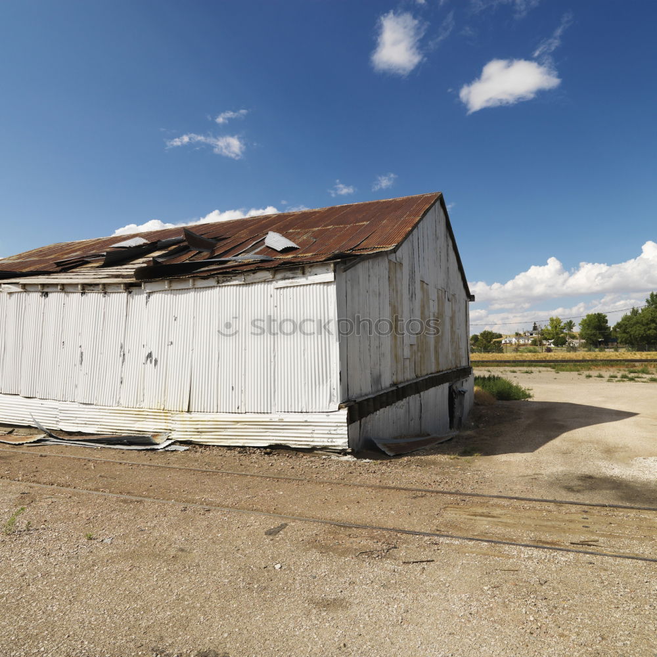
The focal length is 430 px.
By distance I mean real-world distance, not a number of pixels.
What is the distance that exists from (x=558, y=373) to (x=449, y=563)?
41576 mm

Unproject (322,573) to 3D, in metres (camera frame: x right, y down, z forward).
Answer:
(-0.06, 2.47, 4.36)

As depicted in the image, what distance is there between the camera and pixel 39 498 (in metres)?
6.48

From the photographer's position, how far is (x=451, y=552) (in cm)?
482

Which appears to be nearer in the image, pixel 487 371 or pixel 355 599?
pixel 355 599

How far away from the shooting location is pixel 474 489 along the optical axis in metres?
7.32

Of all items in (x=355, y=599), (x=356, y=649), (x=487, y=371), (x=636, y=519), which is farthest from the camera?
(x=487, y=371)

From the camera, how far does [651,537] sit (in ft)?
17.3

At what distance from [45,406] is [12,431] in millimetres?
1218

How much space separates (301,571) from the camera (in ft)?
14.4

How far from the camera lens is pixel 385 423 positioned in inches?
423

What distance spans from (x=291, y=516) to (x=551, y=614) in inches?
130

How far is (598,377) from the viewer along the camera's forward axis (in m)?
35.3

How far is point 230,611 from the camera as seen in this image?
3697 mm

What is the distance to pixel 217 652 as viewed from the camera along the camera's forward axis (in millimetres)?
3172

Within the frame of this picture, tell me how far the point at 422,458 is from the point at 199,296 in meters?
6.33

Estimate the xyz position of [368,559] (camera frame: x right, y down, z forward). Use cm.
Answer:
(44, 250, 468)

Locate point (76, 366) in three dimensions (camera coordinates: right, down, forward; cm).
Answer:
(-654, 98, 1123)

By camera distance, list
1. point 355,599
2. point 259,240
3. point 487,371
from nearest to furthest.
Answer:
point 355,599 → point 259,240 → point 487,371

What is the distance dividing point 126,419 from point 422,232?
33.3 feet

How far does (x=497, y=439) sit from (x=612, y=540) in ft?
23.7

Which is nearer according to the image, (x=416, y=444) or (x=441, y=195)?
(x=416, y=444)
